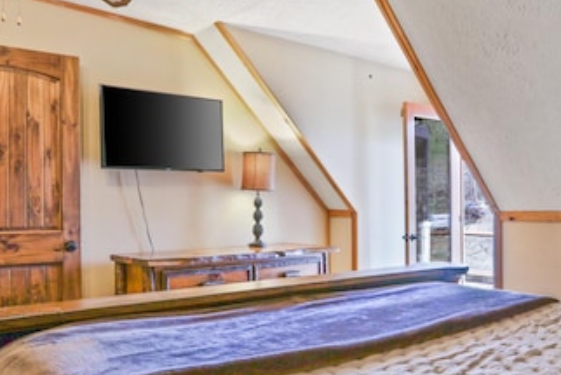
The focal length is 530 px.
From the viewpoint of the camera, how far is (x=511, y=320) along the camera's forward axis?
173 cm

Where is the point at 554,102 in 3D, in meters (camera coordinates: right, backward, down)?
(1.41, -2.77, -0.44)

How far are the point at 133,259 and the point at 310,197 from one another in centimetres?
196

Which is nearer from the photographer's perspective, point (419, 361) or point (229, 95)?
point (419, 361)

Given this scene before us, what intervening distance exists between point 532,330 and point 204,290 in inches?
41.6

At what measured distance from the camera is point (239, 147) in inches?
169

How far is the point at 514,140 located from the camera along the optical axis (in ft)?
10.2

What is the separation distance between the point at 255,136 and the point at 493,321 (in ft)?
9.77

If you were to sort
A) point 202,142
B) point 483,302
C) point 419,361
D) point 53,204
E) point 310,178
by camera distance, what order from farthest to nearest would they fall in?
point 310,178, point 202,142, point 53,204, point 483,302, point 419,361

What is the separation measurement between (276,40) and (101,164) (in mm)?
1610

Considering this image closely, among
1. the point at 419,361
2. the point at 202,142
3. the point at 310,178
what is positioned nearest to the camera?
the point at 419,361

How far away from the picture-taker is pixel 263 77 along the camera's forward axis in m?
3.98

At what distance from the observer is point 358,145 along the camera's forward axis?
4.62 m

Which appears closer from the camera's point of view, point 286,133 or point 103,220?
point 103,220

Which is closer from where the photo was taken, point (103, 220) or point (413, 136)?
point (103, 220)

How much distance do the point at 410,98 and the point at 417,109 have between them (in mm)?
139

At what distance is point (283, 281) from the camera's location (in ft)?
6.75

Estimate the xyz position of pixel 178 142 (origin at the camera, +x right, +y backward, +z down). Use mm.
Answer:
(-719, -3740, -314)

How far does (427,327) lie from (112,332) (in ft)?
2.86

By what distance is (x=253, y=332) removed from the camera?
144cm

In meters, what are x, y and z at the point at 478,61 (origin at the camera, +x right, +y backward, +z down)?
(1.04, -2.85, -0.66)

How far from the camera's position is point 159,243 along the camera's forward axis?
381 cm

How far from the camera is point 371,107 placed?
4.73m
